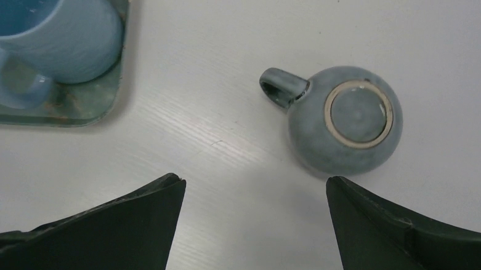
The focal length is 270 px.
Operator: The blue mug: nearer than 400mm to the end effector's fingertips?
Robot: yes
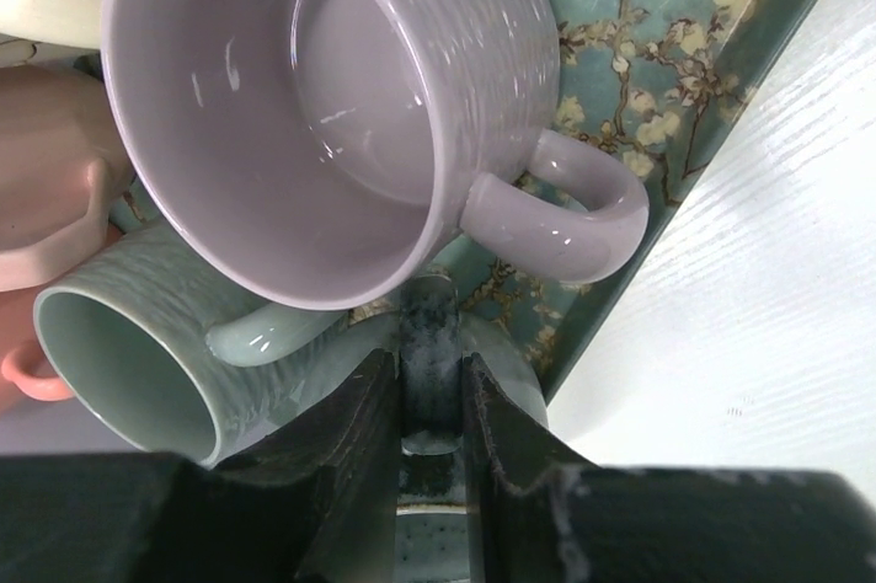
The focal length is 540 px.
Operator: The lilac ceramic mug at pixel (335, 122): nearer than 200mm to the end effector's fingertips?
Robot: yes
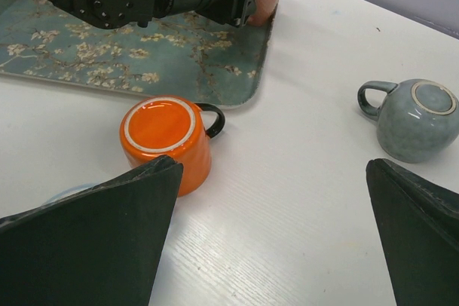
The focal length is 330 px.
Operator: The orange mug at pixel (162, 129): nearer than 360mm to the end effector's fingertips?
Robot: yes
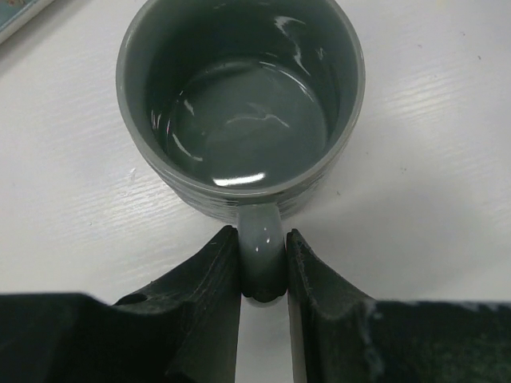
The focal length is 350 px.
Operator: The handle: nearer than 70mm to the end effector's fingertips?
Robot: yes
